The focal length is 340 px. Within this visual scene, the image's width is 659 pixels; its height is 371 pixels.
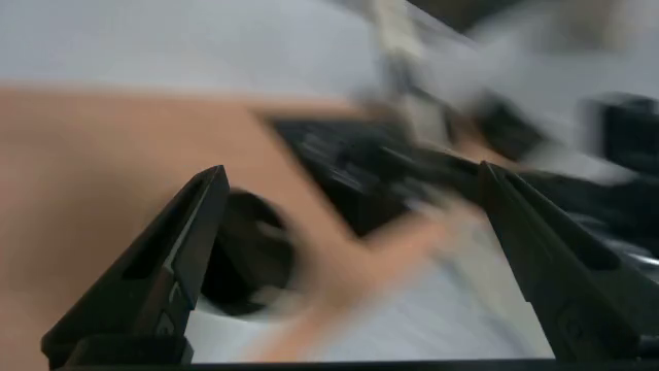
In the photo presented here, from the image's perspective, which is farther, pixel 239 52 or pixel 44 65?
pixel 239 52

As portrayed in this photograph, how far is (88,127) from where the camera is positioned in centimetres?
46.2

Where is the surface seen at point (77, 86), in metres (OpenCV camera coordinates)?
(-0.367, -0.153, 0.489)

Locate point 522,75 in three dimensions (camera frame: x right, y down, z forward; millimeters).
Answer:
(805, -469, 1364)

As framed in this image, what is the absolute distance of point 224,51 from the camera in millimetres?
752

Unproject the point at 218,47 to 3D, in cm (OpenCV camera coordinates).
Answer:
(-23.8, -31.1, 73.3)

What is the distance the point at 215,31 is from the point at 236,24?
0.05 metres

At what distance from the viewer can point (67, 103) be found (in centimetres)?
47.5

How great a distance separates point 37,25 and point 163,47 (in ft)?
0.62

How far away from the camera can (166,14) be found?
625 mm

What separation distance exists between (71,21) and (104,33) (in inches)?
1.90

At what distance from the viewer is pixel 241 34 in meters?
0.76

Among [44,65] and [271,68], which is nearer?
[44,65]

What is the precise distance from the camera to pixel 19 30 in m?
0.51

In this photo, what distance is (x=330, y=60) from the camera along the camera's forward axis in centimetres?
94.8

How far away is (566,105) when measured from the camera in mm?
1344

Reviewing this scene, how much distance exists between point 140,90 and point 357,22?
0.68m

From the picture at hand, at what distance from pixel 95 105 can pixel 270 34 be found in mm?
453

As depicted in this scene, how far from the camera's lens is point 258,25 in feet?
2.55

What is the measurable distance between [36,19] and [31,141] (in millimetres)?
230
